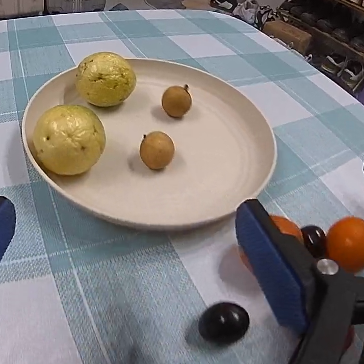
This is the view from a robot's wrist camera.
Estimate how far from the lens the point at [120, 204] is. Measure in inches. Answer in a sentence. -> Relative to the camera, the point at [120, 204] sits at a depth of 9.4 inches.
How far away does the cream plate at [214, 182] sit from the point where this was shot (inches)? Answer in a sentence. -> The cream plate at [214, 182] is at a depth of 10.7 inches.
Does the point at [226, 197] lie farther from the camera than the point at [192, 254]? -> Yep.
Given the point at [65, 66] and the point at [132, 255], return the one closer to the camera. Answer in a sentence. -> The point at [65, 66] and the point at [132, 255] differ in depth, and the closer of them is the point at [132, 255].
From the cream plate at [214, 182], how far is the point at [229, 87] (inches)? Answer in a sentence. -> The vector from the cream plate at [214, 182] to the point at [229, 87] has a length of 5.0 inches.
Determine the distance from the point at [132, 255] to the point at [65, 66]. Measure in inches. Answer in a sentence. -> Taking depth into account, the point at [132, 255] and the point at [65, 66] are 10.8 inches apart.
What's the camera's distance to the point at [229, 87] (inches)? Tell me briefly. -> The scene depth at the point at [229, 87] is 13.3 inches.
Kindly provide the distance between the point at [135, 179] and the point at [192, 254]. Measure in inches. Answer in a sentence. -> Between the point at [135, 179] and the point at [192, 254], the distance is 3.2 inches.
